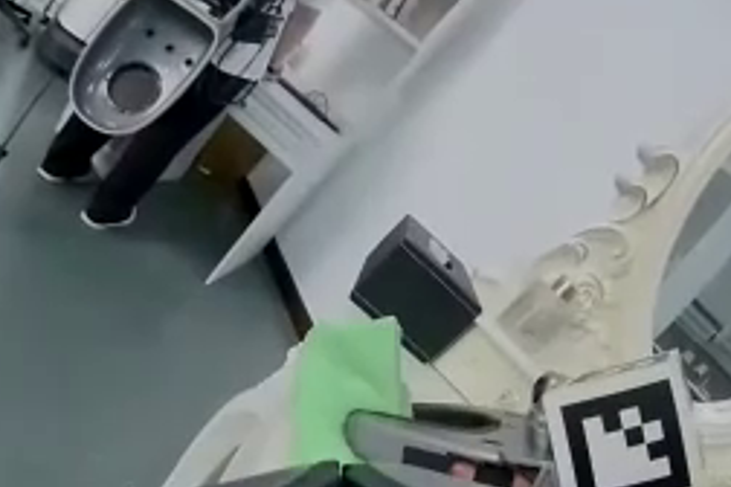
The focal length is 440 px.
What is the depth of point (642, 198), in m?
0.52
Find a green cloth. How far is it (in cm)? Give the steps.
Pixel: (346, 360)
Edges: (294, 395), (404, 388)
Size in pixels = √((404 - 294)² + (395 - 388)²) = 110 px
Real size ≈ 7.2 cm
Distance = focal length · real size / size in pixels = 440 · 7.2 / 110 = 28.8 cm
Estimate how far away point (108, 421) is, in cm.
99.1
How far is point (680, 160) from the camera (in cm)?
48.9
